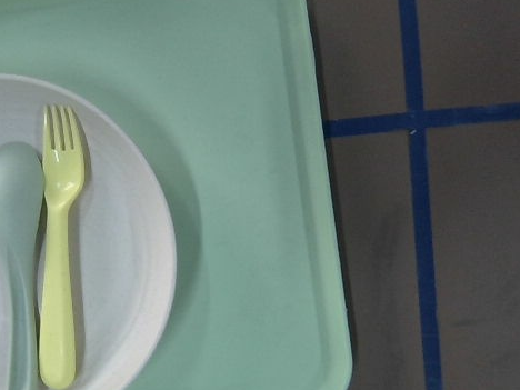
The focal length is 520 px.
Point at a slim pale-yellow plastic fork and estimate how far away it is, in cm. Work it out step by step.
Pixel: (62, 153)
Edges: (56, 389), (65, 107)
Apparent span = sqrt((65 - 56)^2 + (389 - 107)^2) = 282 px
True span ≈ 15.9 cm
Distance from the camera = focal length * true span / apparent span = 520 * 15.9 / 282 = 29.3 cm
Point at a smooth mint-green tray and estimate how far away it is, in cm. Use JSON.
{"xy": [198, 62], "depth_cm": 29.7}
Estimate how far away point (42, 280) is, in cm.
30.4
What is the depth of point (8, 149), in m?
0.29
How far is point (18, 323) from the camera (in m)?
0.30
